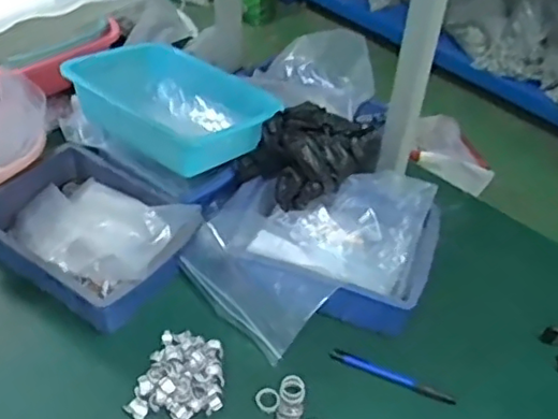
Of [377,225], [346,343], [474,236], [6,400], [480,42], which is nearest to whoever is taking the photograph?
[6,400]

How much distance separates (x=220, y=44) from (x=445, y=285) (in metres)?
0.503

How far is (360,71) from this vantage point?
1.045 metres

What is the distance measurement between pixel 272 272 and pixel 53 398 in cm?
27.0

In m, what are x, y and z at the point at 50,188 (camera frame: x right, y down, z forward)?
(-0.295, -0.027, 0.853)

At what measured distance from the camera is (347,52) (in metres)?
1.036

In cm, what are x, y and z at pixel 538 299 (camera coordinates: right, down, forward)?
(33.9, 11.7, 88.6)

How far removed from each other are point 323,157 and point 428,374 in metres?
0.279

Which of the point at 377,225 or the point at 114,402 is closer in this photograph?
the point at 114,402

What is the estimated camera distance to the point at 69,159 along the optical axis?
0.892 meters

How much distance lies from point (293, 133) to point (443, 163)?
1.512 feet

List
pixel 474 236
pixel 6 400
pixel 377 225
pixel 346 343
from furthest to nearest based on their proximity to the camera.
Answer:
pixel 474 236
pixel 377 225
pixel 346 343
pixel 6 400

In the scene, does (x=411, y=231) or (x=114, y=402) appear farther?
(x=411, y=231)

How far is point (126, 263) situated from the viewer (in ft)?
2.486

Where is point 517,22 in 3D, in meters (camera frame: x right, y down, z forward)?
(0.894, -0.701, 2.535)

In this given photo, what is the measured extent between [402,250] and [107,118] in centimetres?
42.7

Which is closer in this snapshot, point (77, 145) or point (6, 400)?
point (6, 400)

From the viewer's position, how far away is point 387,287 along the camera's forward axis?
2.580 feet

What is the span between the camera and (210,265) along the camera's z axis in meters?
0.796

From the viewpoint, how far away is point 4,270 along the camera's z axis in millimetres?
818

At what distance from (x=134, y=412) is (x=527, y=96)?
7.540 ft

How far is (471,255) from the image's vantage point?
37.29 inches

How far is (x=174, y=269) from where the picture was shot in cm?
80.8
